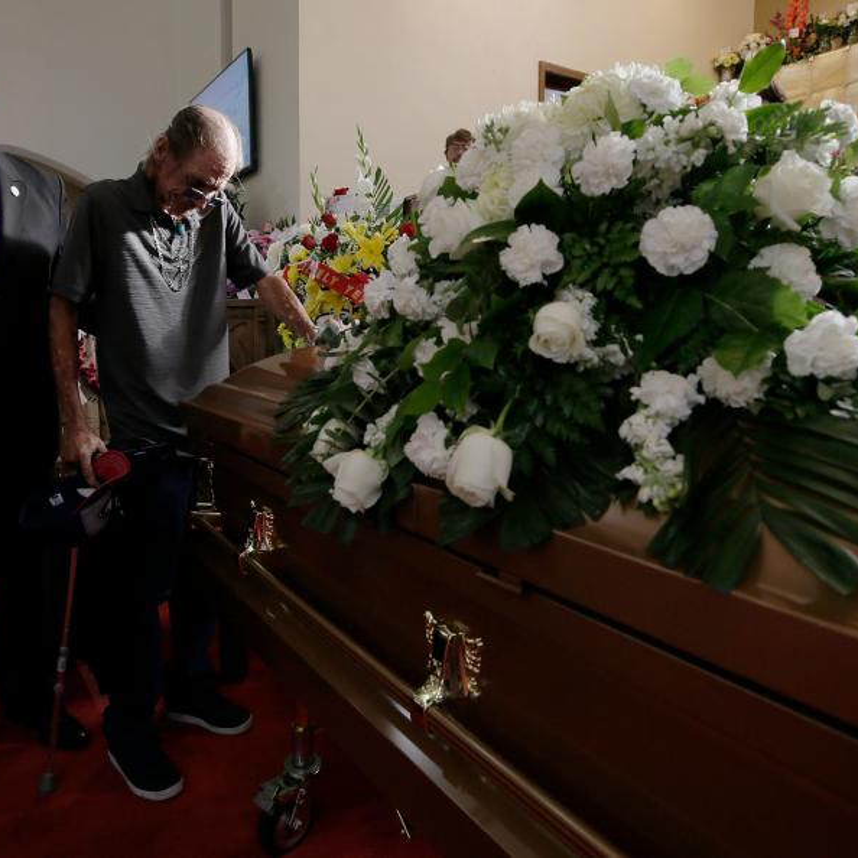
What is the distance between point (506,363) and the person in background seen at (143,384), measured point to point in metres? 1.26
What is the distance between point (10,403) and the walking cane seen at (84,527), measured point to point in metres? 0.50
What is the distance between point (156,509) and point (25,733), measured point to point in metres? 0.88
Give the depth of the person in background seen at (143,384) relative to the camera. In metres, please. 2.13
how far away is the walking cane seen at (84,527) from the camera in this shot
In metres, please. 1.87
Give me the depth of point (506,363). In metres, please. 1.19
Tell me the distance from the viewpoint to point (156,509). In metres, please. 2.11
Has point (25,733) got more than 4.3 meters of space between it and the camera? no
